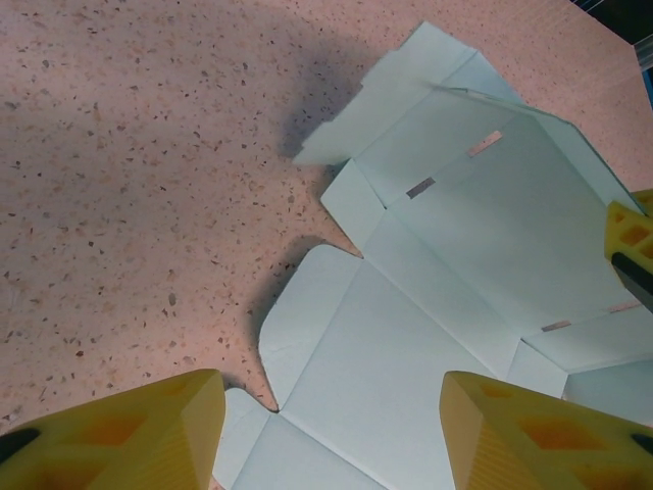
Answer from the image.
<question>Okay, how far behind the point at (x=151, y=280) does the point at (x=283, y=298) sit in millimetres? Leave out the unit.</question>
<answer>32</answer>
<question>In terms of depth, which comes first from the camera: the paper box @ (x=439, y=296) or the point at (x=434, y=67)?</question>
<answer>point at (x=434, y=67)</answer>
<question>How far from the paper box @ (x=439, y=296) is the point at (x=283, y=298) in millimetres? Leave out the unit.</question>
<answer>118</answer>
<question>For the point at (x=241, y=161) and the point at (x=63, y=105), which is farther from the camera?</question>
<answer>point at (x=241, y=161)</answer>
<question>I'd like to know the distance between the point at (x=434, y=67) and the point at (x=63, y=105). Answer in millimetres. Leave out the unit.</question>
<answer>171</answer>
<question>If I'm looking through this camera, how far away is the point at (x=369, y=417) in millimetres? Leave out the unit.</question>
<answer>221</answer>
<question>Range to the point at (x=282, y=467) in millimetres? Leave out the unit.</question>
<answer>189</answer>
